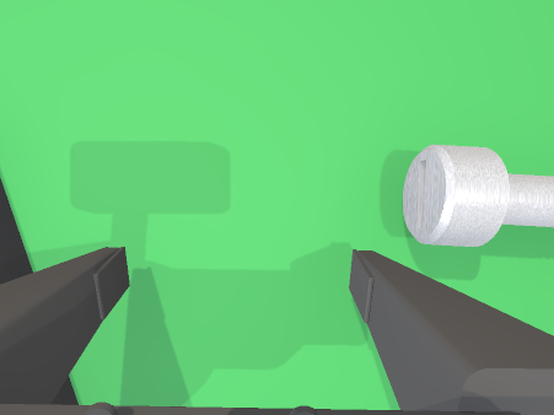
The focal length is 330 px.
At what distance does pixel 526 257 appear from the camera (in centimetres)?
15.2

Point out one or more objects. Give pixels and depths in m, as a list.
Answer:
- bolt [483, 197]: 0.112 m

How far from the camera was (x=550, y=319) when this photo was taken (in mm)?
151

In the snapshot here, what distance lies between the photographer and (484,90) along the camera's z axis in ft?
0.502

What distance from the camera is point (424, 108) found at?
0.496 ft

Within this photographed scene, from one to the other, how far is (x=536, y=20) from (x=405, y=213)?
10.6 cm

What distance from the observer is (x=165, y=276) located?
5.64 inches

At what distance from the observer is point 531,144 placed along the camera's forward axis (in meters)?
0.153

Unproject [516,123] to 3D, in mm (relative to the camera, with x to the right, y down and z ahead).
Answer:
(106, -37, 153)

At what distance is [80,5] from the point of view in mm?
145

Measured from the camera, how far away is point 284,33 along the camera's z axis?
149mm

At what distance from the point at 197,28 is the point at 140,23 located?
25 millimetres

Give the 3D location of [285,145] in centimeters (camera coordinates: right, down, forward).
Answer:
(0.3, -2.7, 14.8)
